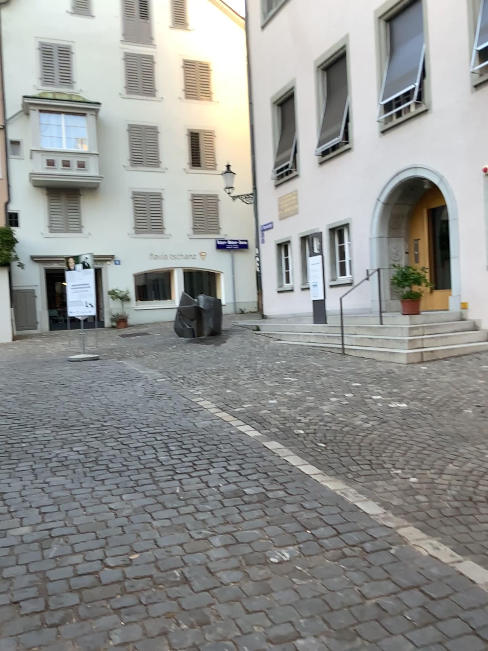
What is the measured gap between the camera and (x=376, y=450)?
176 inches

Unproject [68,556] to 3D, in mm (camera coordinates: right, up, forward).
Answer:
(-910, -1244, 2820)

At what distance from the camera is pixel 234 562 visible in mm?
2760

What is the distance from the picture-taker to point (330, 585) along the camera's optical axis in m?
2.57

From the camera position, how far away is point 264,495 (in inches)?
143

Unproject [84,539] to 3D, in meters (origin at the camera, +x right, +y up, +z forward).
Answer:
(-0.89, -1.23, 3.01)

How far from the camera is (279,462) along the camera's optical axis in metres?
4.32

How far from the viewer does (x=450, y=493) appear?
3.63m

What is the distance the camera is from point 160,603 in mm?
2410

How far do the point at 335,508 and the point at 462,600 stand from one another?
41.9 inches

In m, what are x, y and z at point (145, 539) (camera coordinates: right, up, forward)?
(-0.54, -1.22, 3.00)

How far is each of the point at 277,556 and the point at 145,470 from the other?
157 cm

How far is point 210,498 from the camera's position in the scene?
11.7ft

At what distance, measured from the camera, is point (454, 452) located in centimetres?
432
